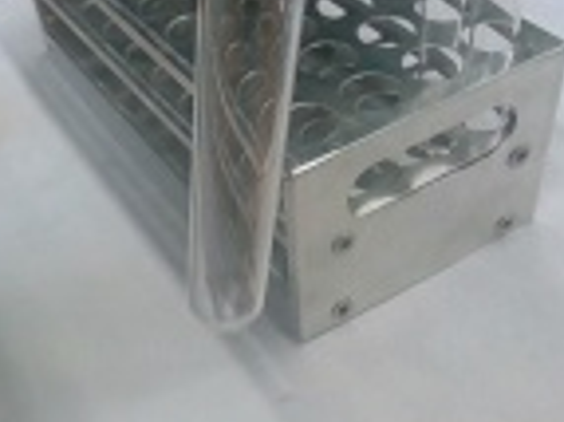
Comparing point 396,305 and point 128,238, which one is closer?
point 396,305

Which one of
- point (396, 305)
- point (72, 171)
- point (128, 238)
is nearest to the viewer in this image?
point (396, 305)

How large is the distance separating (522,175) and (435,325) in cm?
5.9

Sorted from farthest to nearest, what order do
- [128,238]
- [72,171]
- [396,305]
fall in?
[72,171] > [128,238] > [396,305]

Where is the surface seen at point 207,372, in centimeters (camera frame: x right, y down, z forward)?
(-2.5, 5.4, 28.2)

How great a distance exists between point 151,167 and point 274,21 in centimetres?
26.0

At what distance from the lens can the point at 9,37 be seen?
45.0 cm

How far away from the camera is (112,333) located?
0.298 metres

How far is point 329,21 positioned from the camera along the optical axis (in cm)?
29.6

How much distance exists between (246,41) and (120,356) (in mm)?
201

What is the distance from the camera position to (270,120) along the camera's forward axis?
11.9 centimetres

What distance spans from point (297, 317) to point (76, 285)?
8.9cm

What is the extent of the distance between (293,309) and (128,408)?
0.208 ft

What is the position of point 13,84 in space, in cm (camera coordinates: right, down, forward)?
(-13.2, -6.2, 41.8)

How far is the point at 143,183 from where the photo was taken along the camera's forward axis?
355 mm

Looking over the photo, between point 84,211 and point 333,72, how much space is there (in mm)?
126

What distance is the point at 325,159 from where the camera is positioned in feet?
0.810

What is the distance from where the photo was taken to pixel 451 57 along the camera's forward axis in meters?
0.276

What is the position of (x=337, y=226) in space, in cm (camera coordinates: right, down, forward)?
(1.6, 0.5, 26.4)

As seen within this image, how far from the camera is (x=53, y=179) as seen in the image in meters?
0.363

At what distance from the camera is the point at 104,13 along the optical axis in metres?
0.335
